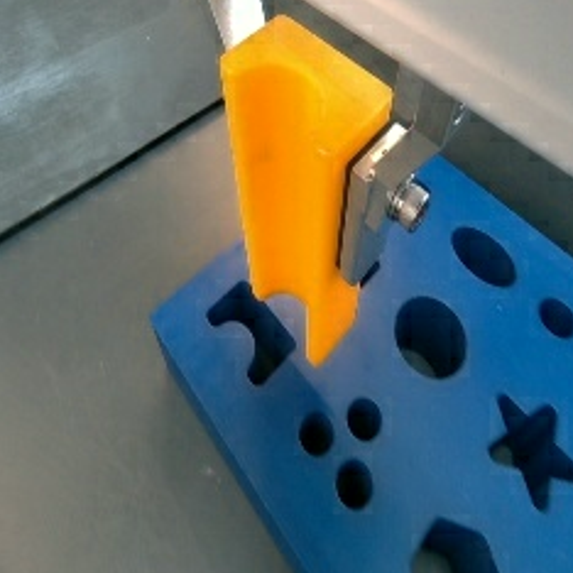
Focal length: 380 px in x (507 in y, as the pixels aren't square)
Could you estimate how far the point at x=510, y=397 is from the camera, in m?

It's about 0.211 m away.

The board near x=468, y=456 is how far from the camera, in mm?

Looks like 197 mm.

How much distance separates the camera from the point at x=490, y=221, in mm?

270 mm, roughly.

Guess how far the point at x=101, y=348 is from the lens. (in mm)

Roughly 277 mm from the viewpoint.

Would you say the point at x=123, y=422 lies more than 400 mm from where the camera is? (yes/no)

No

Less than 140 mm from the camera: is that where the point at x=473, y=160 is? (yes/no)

No

